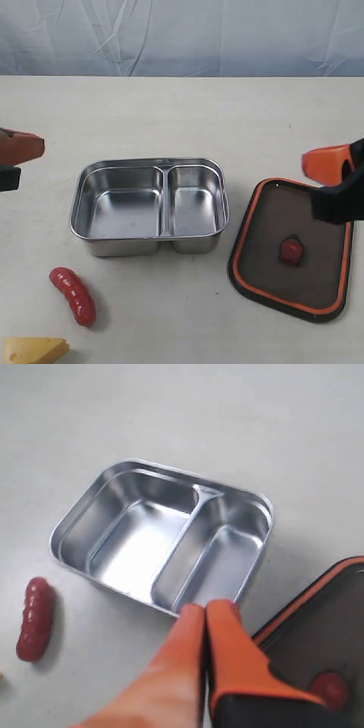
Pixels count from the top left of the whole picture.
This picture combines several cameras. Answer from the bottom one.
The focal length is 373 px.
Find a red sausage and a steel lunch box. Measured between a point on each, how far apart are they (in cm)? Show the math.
Red sausage: pixel (35, 617), depth ≈ 39.3 cm
Steel lunch box: pixel (164, 536), depth ≈ 45.0 cm
Gap across the image ≈ 15.3 cm
Depth gap = 45.0 - 39.3 = 5.7 cm
Straight-line distance = √(gap across the image² + depth gap²) = √(15.3² + 5.7²) = 16.3 cm
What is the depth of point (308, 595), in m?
0.365
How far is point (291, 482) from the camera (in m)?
0.462
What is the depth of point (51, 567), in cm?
45.8
